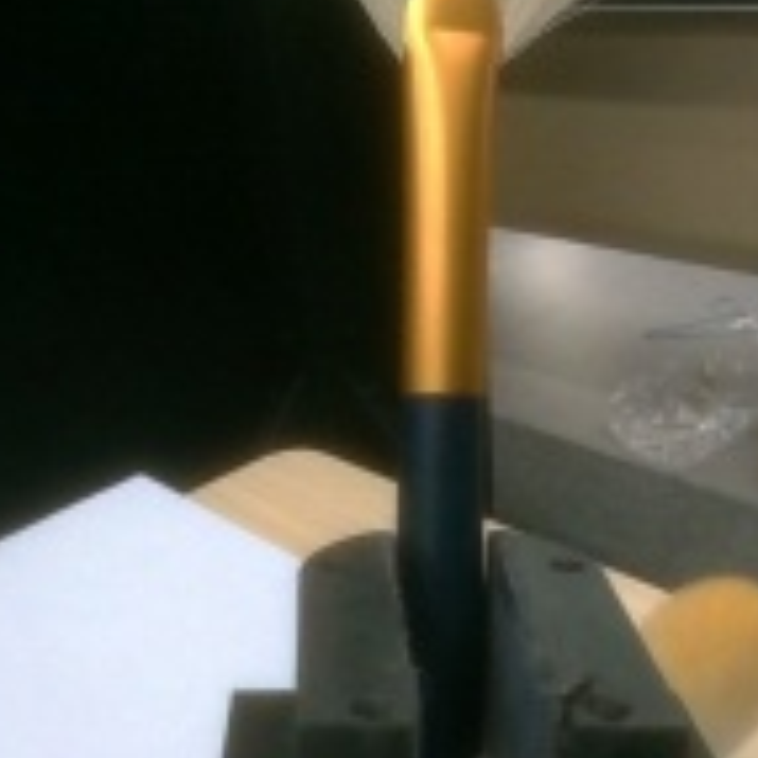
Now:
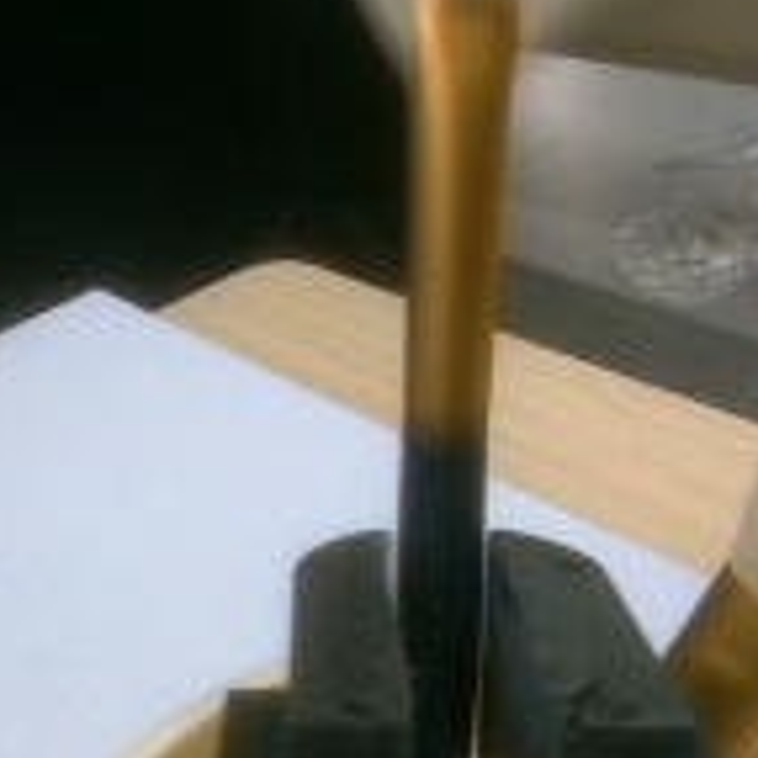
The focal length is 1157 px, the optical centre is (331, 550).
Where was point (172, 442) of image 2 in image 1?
[206, 614]
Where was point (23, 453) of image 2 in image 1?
[80, 620]
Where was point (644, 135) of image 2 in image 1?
[632, 305]
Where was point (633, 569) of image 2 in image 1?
hidden
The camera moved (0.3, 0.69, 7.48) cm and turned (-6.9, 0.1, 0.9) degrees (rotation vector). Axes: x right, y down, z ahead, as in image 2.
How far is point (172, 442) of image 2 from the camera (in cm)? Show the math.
Same point in image 1: (206, 614)
Lens distortion: small
Without the rotation = (206, 614) rotated by (6.9, -0.1, -0.9) degrees = (204, 476)
Shift in y = 476 − 442 = 34 px
Pixels from centre = 476 − 550 = -74 px
Depth = (focal length × move down − pixels from centre × move ahead) / shift = (1157 × 0.69 − (-74) × 7.48) / 34 = (798.33 − (-553.52)) / 34 = 1351.85 / 34 = 39.8 cm
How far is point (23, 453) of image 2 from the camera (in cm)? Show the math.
Same point in image 1: (80, 620)
Lens distortion: small
Without the rotation = (80, 620) rotated by (6.9, -0.1, -0.9) degrees = (78, 484)
Shift in x = 78 − 23 = 55 px
Pixels from centre = 78 − 331 = -253 px
Depth = (focal length × move right − pixels from centre × move ahead) / shift = (1157 × 0.3 − (-253) × 7.48) / 55 = (347.1 − (-1892.44)) / 55 = 2239.54 / 55 = 40.7 cm
